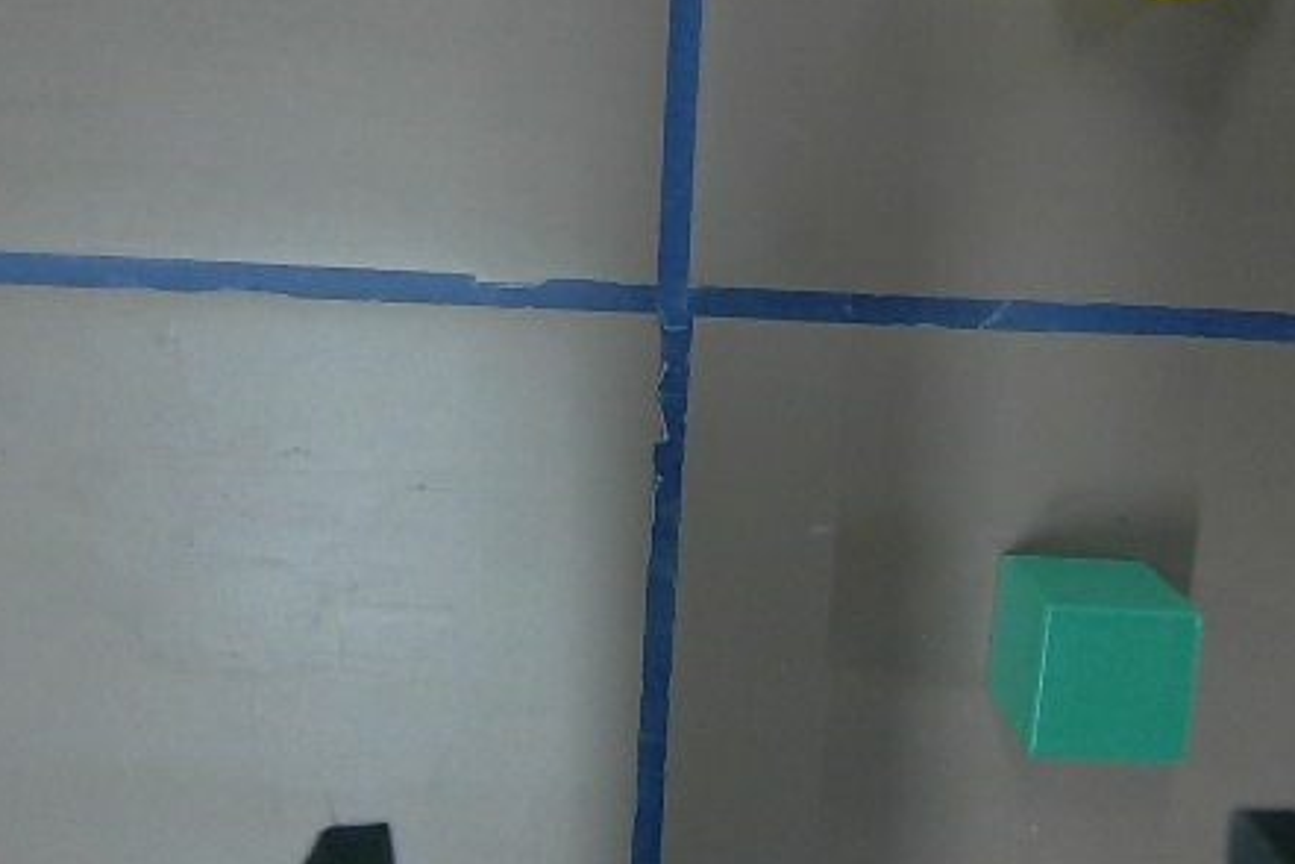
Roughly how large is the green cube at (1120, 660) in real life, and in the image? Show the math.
Actual size ≈ 6.3 cm
Endpoints: (994, 654), (1196, 664)
Apparent size = √((1196 − 994)² + (664 − 654)²) = 202 px
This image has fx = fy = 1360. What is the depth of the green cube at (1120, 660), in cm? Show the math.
Depth = focal length × actual size ÷ apparent size = 1360 × 6.3 ÷ 202 = 42.4 cm
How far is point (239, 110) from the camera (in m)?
0.41
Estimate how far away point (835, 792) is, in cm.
46.6
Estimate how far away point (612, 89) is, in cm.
41.9
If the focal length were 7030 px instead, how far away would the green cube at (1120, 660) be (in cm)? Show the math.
Depth = focal length × actual size ÷ apparent size = 7030 × 6.3 ÷ 202 = 219.3 cm
